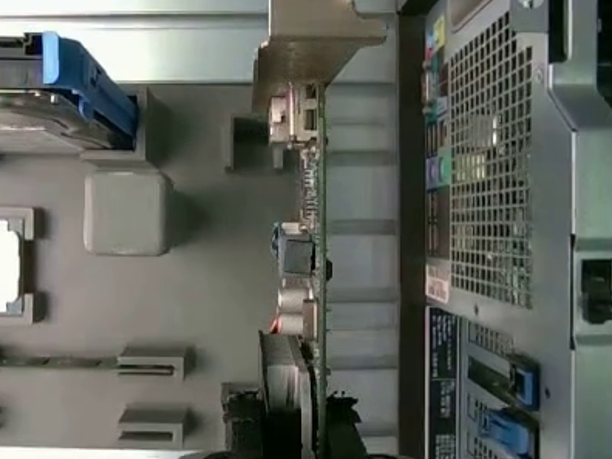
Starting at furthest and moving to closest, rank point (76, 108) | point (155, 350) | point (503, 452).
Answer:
1. point (155, 350)
2. point (503, 452)
3. point (76, 108)

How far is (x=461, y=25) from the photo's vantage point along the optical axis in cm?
29.0

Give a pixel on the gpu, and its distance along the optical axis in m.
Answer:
[297,249], 0.153 m

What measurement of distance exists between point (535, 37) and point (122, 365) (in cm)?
24.7

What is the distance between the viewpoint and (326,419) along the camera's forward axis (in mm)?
141

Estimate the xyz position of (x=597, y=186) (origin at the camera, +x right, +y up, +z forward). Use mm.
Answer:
(88, 13, 192)

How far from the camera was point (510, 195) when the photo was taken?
23.7cm

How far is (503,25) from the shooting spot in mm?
243

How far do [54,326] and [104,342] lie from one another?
0.030m

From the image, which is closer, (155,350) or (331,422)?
(331,422)

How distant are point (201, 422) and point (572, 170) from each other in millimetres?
243

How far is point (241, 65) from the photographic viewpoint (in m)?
0.350

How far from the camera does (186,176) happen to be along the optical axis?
13.53 inches

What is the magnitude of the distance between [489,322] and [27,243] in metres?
0.247

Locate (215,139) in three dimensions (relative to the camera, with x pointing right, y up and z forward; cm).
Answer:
(-5.2, 5.1, 34.5)

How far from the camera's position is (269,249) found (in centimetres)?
34.9

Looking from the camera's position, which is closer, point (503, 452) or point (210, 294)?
point (503, 452)

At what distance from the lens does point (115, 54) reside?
34.5 cm
